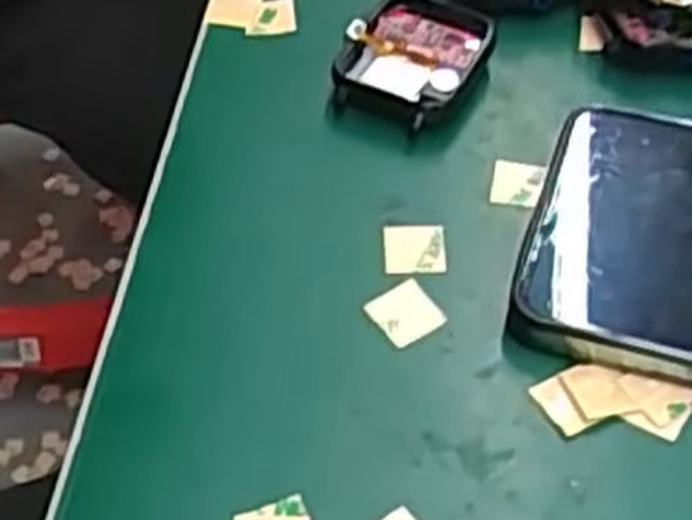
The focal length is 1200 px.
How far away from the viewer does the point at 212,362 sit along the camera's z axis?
288 millimetres

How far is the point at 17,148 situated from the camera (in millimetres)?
1298

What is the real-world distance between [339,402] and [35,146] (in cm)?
108.2

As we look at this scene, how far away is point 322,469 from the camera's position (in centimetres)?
26.6

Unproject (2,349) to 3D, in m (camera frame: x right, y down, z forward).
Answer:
(-0.292, 0.076, 1.018)

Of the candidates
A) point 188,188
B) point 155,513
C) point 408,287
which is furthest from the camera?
point 188,188

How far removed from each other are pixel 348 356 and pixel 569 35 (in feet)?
0.434

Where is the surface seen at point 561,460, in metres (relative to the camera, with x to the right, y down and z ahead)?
(0.048, 0.045, 0.267)

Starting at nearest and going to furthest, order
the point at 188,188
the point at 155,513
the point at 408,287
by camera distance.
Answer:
the point at 155,513, the point at 408,287, the point at 188,188

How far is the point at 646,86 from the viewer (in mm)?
347

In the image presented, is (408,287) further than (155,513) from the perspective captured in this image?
Yes

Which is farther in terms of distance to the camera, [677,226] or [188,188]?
[188,188]

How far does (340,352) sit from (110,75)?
44.9 centimetres

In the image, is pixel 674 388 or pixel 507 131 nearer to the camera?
pixel 674 388

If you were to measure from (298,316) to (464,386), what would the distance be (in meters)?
0.046

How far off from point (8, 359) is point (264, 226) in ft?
2.494

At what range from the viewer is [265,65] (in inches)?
14.05

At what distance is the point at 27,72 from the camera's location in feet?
2.340

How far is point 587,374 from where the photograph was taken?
0.280m

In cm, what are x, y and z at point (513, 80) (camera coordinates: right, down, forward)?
(4.9, -5.3, 35.3)

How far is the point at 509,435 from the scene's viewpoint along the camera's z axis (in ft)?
0.890

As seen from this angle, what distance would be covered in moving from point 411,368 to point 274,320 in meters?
0.037

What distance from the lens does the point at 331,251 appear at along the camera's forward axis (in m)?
0.310
